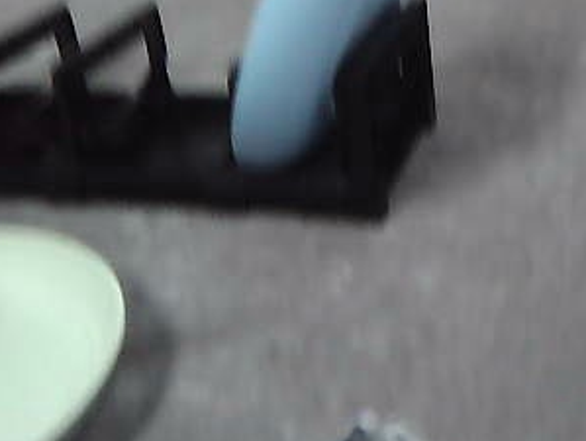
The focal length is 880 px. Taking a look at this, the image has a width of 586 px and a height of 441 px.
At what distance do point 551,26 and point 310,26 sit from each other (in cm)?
31.3

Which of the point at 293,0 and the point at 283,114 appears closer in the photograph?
the point at 293,0

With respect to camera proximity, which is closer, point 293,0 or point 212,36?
point 293,0

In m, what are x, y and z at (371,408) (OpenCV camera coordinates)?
(0.028, 0.068, 0.312)

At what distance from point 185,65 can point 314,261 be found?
28.8 cm

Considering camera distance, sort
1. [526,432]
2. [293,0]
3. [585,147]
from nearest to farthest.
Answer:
1. [526,432]
2. [293,0]
3. [585,147]

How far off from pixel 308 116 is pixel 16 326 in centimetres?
15.4

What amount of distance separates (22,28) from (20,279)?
0.576 feet

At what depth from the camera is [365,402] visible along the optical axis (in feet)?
1.036

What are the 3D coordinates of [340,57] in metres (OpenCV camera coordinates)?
(0.021, -0.070, 0.387)

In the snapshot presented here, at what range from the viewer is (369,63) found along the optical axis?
391mm

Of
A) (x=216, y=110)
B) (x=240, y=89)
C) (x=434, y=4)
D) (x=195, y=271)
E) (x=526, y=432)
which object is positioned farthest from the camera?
(x=434, y=4)

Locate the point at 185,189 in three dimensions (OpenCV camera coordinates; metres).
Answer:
(-0.054, -0.016, 0.457)

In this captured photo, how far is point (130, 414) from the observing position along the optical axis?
0.334 meters

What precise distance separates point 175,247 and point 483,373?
17.5 cm

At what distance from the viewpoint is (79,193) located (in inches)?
18.94

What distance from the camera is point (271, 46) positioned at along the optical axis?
357mm

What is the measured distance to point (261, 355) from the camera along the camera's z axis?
34.9 centimetres

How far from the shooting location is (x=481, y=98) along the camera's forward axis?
0.526m

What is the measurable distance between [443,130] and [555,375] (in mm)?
215

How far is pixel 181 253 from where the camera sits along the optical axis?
426mm

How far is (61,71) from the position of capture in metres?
0.451

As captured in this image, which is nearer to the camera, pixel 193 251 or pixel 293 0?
pixel 293 0
